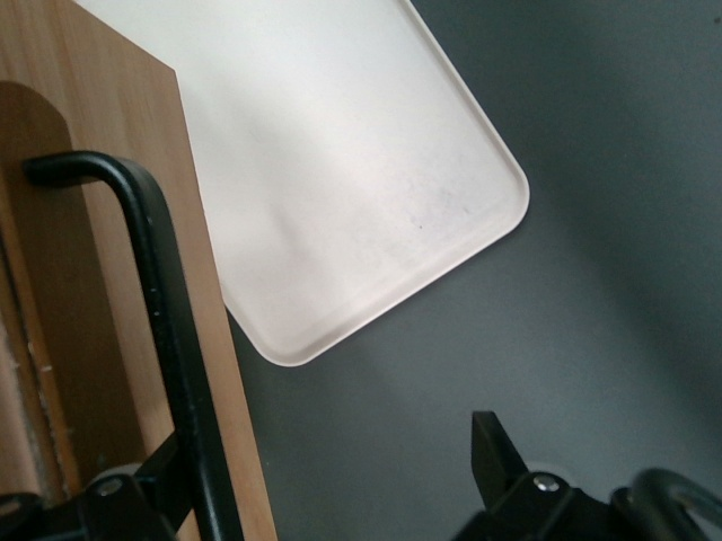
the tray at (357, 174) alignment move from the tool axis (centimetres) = right by 0, up by 11
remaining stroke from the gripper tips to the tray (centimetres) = 22
